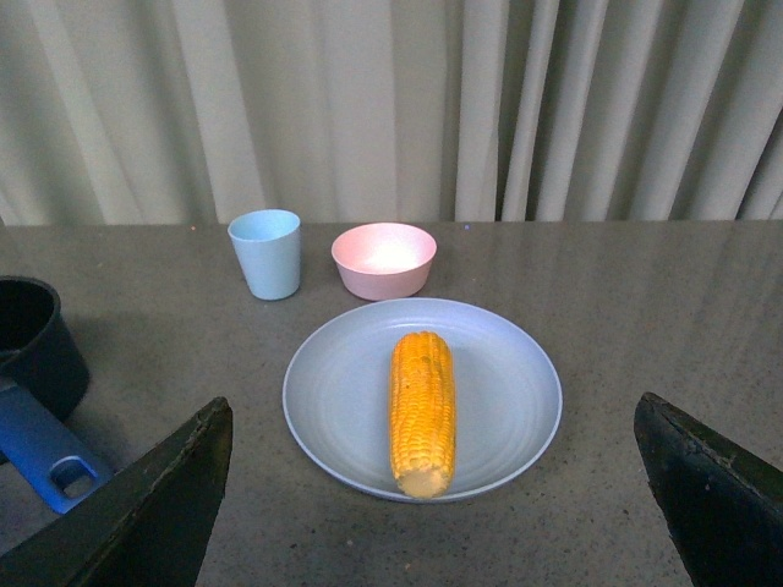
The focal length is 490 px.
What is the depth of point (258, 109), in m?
0.64
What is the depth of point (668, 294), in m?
0.56
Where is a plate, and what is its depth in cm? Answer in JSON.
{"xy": [335, 385], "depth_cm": 42.6}
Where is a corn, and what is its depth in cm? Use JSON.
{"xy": [422, 391], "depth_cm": 34.5}
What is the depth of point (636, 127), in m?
0.66
